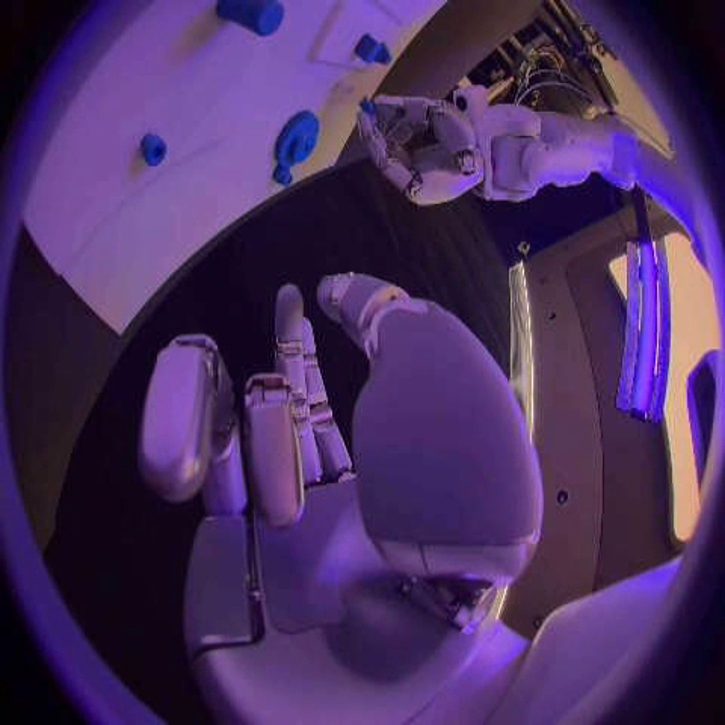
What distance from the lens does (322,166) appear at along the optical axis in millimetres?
292

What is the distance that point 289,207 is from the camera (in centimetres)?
27.1

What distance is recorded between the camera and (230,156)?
0.123 m

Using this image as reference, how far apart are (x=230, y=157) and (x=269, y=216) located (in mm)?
123

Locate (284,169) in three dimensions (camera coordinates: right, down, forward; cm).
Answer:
(-8.7, -18.4, 19.4)

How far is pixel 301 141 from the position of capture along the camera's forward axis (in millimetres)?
168

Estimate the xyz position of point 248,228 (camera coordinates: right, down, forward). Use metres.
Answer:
(-0.144, -0.140, 0.224)

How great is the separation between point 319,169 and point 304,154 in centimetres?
12.7

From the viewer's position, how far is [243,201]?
0.191 m

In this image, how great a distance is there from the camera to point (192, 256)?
0.170 m

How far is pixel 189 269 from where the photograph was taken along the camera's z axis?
0.567ft

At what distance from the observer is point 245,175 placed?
0.528ft

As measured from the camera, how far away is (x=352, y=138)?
0.283m

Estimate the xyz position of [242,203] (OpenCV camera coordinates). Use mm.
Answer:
(-136, -150, 190)
